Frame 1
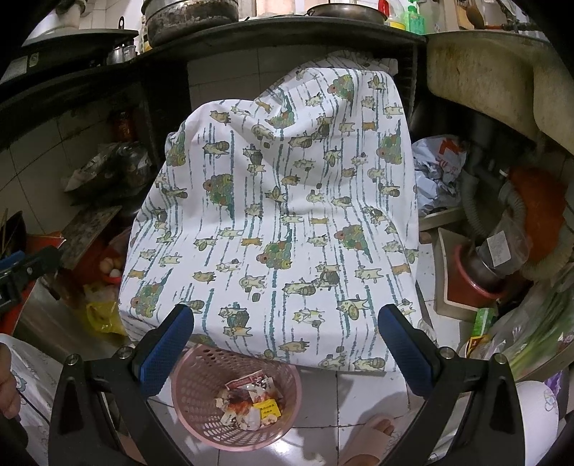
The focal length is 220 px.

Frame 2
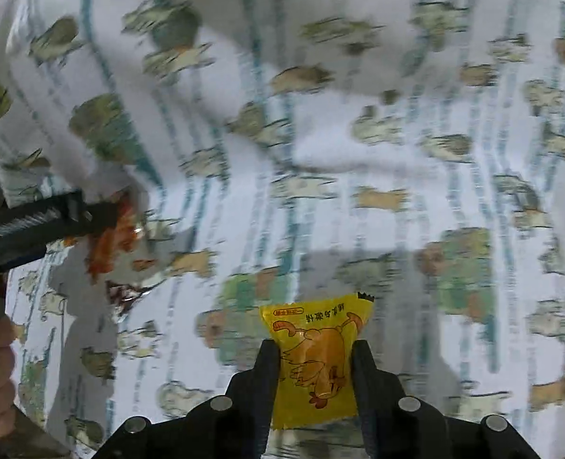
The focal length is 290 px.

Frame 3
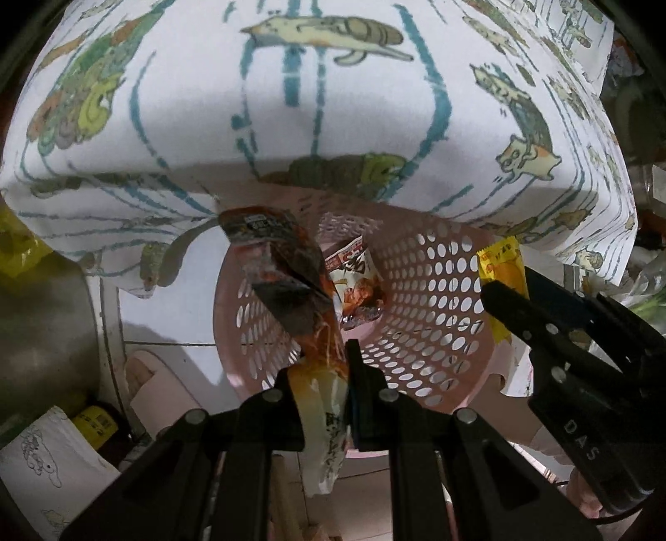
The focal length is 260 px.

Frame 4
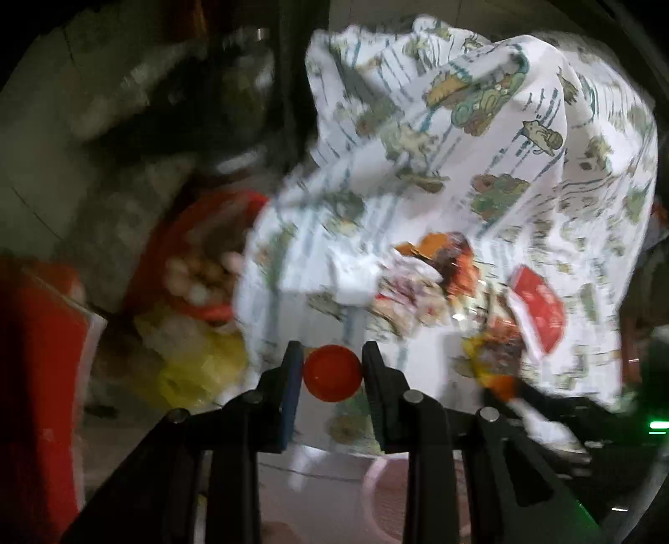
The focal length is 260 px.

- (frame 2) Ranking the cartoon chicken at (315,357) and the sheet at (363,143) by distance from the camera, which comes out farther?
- the sheet
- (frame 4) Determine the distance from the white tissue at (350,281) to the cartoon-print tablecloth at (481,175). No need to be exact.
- 17 centimetres
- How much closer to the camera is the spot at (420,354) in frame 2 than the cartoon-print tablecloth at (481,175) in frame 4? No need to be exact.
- 4 centimetres
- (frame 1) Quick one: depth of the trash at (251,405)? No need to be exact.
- 44 centimetres
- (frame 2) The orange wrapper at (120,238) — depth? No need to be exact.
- 23 centimetres
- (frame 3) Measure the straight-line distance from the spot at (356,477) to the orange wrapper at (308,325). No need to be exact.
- 49 centimetres
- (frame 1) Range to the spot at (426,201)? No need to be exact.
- 56 centimetres
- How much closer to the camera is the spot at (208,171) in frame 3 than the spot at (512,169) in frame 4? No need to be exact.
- 11 centimetres
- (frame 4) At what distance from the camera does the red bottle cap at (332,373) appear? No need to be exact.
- 10 centimetres
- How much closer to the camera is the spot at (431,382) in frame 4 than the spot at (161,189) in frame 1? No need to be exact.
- 18 centimetres
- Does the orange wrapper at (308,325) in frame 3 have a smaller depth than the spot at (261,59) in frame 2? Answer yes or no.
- yes
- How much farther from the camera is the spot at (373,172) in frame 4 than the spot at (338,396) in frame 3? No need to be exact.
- 12 centimetres
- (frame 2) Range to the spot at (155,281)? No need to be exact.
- 22 centimetres
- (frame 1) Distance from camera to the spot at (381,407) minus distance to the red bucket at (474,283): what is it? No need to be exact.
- 7 centimetres
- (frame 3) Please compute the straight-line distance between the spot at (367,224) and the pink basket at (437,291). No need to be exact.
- 12 centimetres
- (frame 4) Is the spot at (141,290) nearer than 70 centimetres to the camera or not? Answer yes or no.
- yes
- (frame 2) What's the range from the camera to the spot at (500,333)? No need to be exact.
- 15 centimetres
